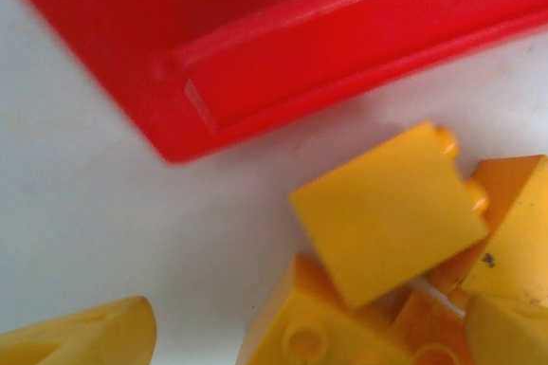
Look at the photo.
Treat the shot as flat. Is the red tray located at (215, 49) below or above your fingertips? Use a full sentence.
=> The red tray located at (215, 49) appears above the fingertips in the shot.
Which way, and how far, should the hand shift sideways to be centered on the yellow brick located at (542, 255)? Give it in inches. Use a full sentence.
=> To be in line with the yellow brick located at (542, 255), the fingertips should slide 2.2 inches right.
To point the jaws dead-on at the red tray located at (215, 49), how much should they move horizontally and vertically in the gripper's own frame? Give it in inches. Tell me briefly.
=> It's 0.8 inches left and 2.5 inches up.
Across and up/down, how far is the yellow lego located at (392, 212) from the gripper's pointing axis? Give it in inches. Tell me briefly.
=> Go 0.8 inches right and 1.0 inches up.
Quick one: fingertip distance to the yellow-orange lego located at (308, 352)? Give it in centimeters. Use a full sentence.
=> Right now, the yellow-orange lego located at (308, 352) is 1.2 centimeters from the gripper tips.
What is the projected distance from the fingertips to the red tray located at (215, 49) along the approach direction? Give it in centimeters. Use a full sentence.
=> Measured along the approach axis, the fingertips are short of the red tray located at (215, 49) by 1.0 centimeters.
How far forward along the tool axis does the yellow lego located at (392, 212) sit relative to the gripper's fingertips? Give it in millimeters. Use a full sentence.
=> Along the gripper's pointing direction, the yellow lego located at (392, 212) lies ahead of the fingertips by 8 millimeters.
